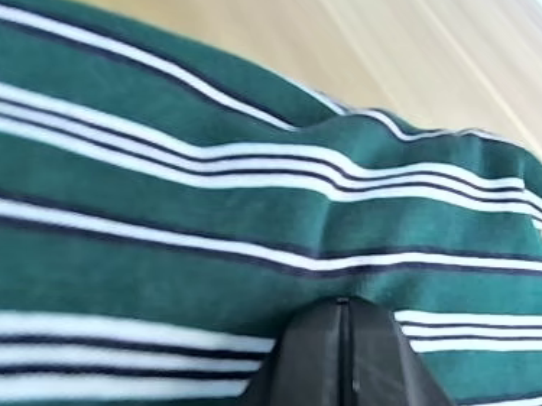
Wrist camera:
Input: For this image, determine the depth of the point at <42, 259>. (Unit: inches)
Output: 3.3 inches.
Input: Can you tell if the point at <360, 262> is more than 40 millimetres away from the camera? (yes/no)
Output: Yes.
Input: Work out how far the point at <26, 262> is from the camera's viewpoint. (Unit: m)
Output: 0.083 metres.
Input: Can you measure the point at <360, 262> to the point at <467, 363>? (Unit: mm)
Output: 39 millimetres.
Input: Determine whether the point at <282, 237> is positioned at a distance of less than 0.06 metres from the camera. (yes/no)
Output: No.
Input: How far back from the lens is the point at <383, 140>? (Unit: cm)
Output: 13.2 centimetres.
